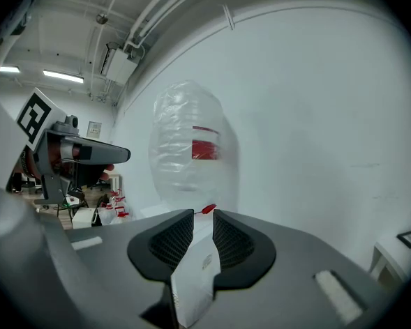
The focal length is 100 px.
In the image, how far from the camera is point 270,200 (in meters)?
0.338

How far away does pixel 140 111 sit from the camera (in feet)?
3.867

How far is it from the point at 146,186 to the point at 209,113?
0.931 m

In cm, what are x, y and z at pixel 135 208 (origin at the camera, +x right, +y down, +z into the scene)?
(-91.3, 58.8, 116.7)

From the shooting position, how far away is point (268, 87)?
13.15 inches

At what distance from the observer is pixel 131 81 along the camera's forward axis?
6.626 ft

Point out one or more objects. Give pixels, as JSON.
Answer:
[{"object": "dispenser", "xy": [195, 271]}]

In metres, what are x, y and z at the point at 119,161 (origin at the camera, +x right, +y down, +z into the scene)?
(-0.140, -0.003, 0.143)

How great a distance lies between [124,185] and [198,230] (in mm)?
1798

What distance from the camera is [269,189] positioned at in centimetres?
34.4

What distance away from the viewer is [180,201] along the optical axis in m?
0.308

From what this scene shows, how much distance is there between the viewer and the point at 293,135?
29.7cm

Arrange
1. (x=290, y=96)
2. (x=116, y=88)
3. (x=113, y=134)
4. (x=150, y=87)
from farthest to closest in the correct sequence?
(x=113, y=134) > (x=116, y=88) > (x=150, y=87) > (x=290, y=96)

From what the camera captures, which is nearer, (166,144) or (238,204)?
(166,144)

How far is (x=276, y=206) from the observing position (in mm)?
325

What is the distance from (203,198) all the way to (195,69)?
32.21 inches

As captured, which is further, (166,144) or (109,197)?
(109,197)

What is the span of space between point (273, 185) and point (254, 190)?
0.075 m
